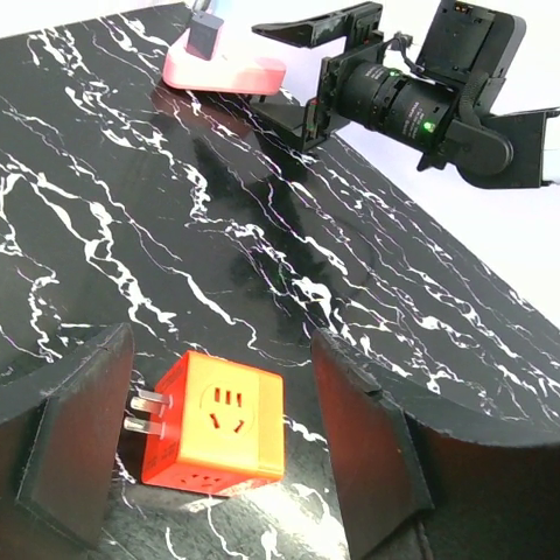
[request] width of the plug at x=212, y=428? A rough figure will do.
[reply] About 78 mm
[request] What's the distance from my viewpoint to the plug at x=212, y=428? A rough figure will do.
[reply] About 226 mm
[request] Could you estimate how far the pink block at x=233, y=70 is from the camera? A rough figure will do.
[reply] About 474 mm
